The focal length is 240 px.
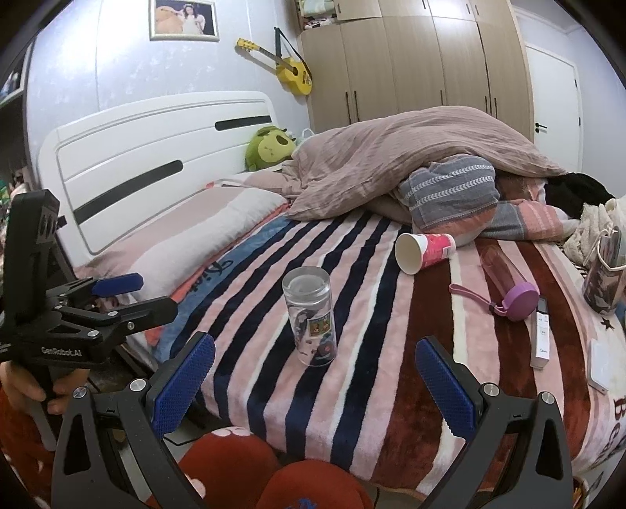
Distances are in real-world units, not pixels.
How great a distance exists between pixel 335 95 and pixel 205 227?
1997 mm

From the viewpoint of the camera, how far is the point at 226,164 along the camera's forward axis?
1118 mm

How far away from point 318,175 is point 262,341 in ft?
2.247

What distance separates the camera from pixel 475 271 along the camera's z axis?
42.5 centimetres

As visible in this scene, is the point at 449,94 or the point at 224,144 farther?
the point at 449,94

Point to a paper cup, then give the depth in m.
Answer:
[423, 253], 0.415 m

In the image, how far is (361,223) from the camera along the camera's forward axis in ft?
2.378

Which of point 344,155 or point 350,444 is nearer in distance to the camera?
point 350,444

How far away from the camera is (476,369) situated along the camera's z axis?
10.02 inches

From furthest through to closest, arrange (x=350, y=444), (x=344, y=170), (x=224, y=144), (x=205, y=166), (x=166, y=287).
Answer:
1. (x=224, y=144)
2. (x=205, y=166)
3. (x=344, y=170)
4. (x=166, y=287)
5. (x=350, y=444)

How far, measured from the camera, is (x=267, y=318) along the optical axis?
1.361ft

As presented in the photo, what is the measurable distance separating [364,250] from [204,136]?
971 mm

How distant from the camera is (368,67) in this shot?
154.9 cm

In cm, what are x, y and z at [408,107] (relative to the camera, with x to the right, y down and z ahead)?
(83.8, -139.1, 163.6)

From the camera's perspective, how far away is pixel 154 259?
0.458 metres

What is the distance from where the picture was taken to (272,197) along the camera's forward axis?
0.845 m

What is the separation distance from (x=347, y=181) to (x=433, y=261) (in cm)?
38.3

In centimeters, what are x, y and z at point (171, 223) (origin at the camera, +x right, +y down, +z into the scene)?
(-45.7, -14.0, 67.9)
